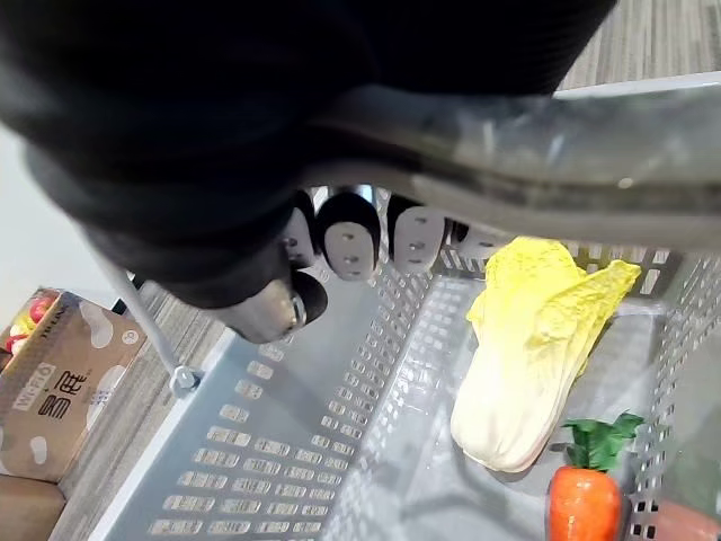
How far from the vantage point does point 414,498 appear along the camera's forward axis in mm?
313

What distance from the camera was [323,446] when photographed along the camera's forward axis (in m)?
0.286

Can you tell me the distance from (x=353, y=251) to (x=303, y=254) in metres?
0.014

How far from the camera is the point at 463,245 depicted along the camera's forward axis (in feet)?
0.313

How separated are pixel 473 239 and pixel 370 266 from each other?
1.21 inches

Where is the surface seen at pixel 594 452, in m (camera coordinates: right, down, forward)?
(0.185, 0.129, 0.258)

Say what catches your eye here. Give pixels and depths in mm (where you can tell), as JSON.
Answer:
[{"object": "handle", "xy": [541, 168], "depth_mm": 50}, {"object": "carrot", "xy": [587, 503]}, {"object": "cabbage", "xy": [530, 361]}]

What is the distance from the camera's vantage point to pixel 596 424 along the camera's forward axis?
10.42 inches

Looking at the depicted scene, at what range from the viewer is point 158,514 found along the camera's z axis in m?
0.177

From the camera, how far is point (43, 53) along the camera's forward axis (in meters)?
0.041

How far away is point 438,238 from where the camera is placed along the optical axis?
0.298ft

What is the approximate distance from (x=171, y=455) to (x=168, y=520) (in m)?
0.041

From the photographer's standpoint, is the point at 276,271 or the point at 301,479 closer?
the point at 276,271

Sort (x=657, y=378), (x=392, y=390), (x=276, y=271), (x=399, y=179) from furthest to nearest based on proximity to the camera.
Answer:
(x=392, y=390), (x=657, y=378), (x=276, y=271), (x=399, y=179)

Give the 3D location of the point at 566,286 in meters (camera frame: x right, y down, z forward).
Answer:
(0.168, 0.002, 0.266)

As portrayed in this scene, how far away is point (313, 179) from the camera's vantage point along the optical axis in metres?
0.066

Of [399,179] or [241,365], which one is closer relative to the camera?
[399,179]

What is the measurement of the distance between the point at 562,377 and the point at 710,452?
4.50 inches
